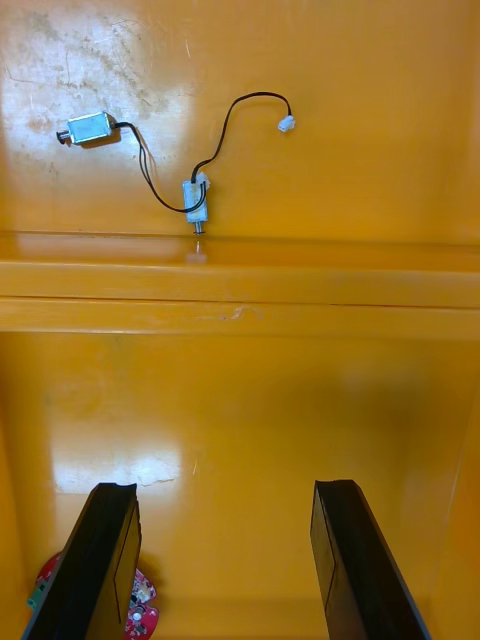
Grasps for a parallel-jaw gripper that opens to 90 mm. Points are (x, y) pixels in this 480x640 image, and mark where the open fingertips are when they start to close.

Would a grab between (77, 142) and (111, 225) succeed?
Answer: No

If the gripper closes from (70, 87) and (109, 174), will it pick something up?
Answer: Yes

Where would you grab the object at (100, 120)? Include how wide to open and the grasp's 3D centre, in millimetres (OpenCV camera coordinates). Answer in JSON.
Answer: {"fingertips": [[82, 95], [105, 163]], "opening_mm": 34, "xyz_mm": [-70, -93, 200]}

